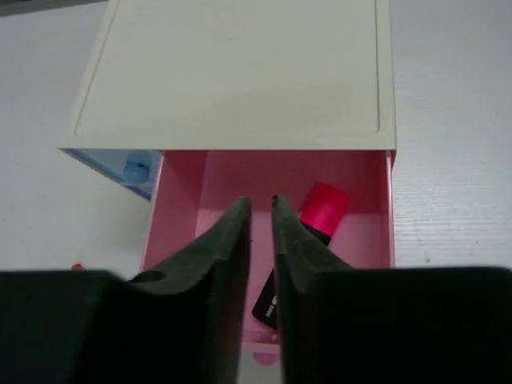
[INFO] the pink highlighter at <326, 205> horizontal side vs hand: Right
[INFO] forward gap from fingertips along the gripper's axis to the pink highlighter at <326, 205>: 6.6 cm
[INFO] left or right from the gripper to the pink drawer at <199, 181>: Left
